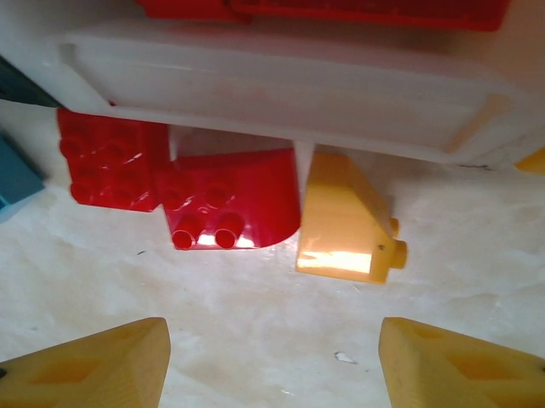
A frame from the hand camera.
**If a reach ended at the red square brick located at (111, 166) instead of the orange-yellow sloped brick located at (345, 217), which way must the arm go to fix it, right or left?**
Right.

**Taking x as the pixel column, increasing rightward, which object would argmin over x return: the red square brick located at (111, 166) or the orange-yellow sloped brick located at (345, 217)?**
The red square brick.

